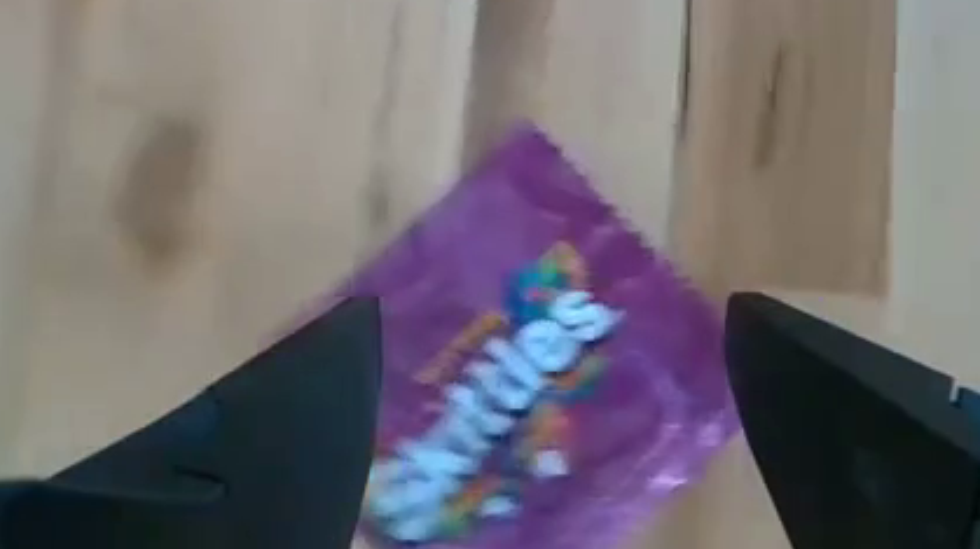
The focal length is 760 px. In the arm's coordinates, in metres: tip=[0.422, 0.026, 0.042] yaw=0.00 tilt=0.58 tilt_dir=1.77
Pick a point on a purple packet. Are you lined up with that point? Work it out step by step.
Purple packet: pixel (557, 414)
Going straight down, the gripper lands at: (577, 334)
Error right in the picture ≈ -0.004 m
Error up in the picture ≈ -0.015 m
Picture right, in the arm's axes = (cos(yaw), sin(yaw)) = (cos(0.00), sin(0.00)) = (1.000, 0.000)
Picture up, in the arm's axes = (-sin(yaw), cos(yaw)) = (0.000, 1.000)
Move = error right * picture right + error up * picture up = -0.004 * (1.000, 0.000) + (-0.015) * (0.000, 1.000) = (-0.004, -0.015) m
Target = tip + move = (0.422, 0.026) + (-0.004, -0.015) = (0.418, 0.011) m
Length of the move = sqrt((-0.004)^2 + (-0.015)^2) = 0.016 m
Lined up (within 0.02 m)? 0.016 < 0.02, so yes
